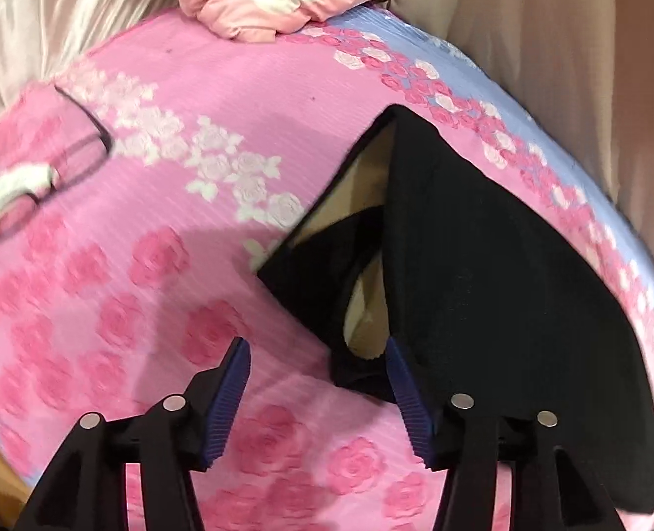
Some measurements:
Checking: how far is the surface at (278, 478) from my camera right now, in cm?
12.4
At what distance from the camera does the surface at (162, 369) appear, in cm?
13.1
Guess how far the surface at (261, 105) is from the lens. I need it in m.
0.219
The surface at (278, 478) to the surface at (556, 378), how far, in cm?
22.1
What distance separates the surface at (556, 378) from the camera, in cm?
18.5
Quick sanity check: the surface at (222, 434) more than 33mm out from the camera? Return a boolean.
True
